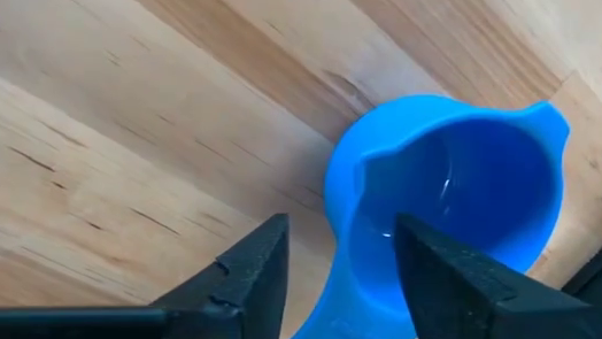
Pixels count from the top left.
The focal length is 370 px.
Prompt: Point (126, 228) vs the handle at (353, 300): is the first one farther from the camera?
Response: Yes.

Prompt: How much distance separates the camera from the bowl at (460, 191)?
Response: 15.8 centimeters.

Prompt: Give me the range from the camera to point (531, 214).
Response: 12.8 centimeters.

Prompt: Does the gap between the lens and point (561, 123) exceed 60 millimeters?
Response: Yes.

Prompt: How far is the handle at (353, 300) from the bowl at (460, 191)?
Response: 7.2 centimeters.

